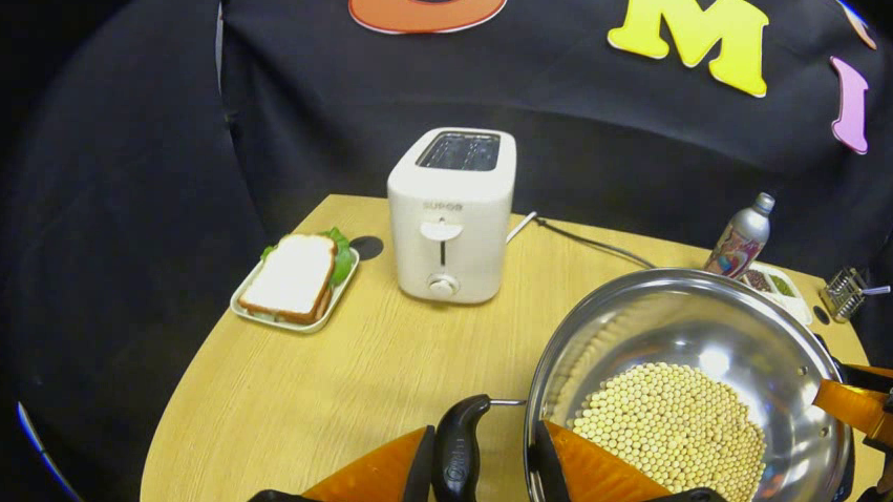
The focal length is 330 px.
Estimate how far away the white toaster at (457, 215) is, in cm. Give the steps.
Real span: about 11.4 cm
Edge pixels: (390, 209), (509, 220)
Span in the image = sqrt((509 - 390)^2 + (220 - 209)^2) = 120 px
Distance from the camera = focal length * real span / span in the image = 330 * 11.4 / 120 = 31.4 cm
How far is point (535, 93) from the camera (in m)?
0.486
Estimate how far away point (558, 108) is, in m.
0.503
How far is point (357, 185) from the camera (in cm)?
60.0
